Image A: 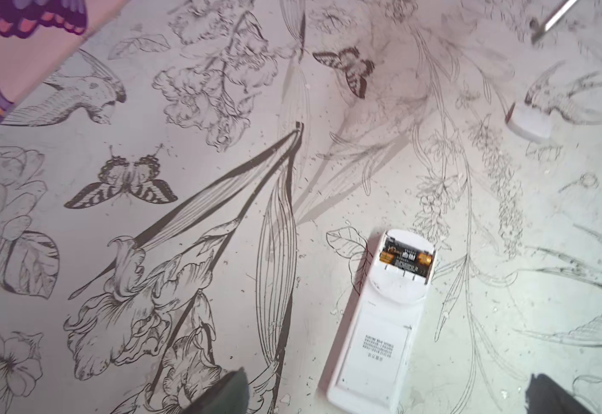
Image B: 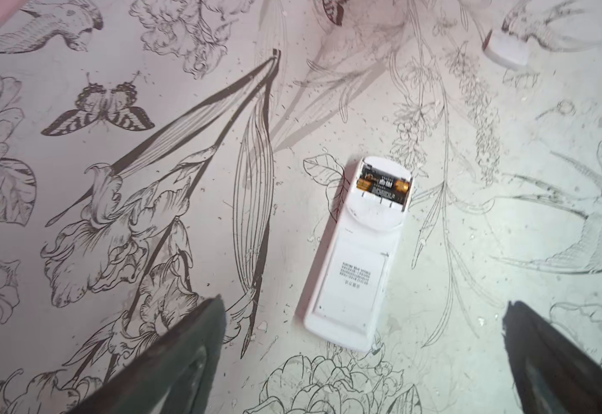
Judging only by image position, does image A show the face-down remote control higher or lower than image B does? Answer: Lower.
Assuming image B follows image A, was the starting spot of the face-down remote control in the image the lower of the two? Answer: Yes.
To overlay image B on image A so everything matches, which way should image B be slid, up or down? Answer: Down.
